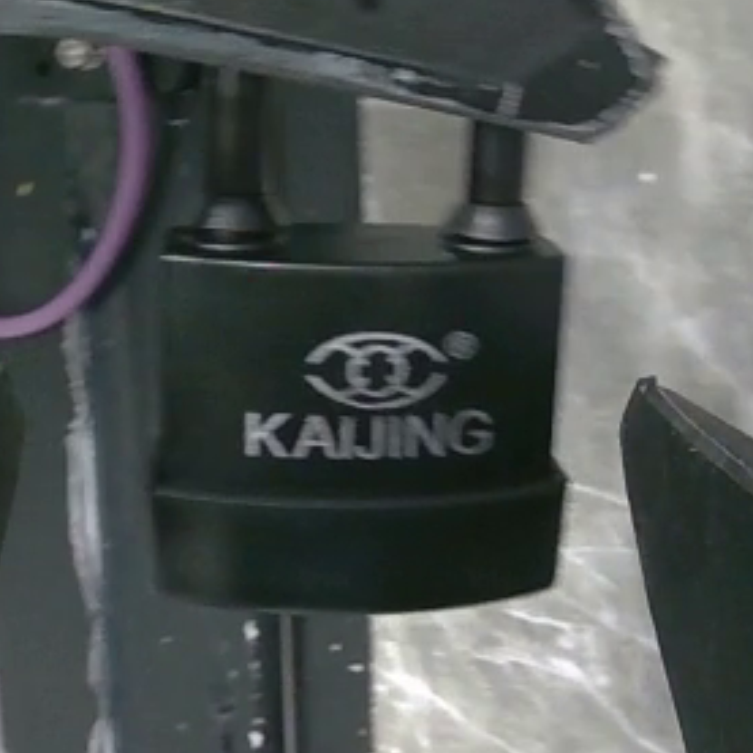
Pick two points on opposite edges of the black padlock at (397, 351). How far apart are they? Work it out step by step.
True size ≈ 5.0 cm
Edge pixels: (163, 340), (557, 359)
Size in the image = √((557 − 163)² + (359 − 340)²) = 394 px
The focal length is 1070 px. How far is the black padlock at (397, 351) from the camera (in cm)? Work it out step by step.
Distance = focal length × true size ÷ size in the image = 1070 × 5.0 ÷ 394 = 13.6 cm
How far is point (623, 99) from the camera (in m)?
0.131
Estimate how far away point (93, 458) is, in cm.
36.5
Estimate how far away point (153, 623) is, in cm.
36.5
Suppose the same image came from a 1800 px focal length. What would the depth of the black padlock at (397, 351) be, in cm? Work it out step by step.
Distance = focal length × true size ÷ size in the image = 1800 × 5.0 ÷ 394 = 22.8 cm
